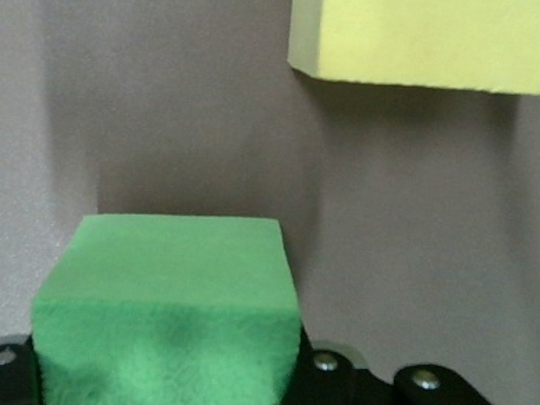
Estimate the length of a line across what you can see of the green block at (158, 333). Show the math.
True span ≈ 5.5 cm
Edge pixels: (34, 333), (298, 333)
Apparent span = 298 - 34 = 264 px
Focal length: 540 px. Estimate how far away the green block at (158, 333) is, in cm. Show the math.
Distance = focal length · true span / apparent span = 540 · 5.5 / 264 = 11.2 cm
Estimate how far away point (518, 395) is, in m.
0.188
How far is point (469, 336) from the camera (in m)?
0.185
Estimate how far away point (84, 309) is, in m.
0.112
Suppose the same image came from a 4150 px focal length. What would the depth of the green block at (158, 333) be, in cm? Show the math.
Distance = focal length · true span / apparent span = 4150 · 5.5 / 264 = 86.5 cm
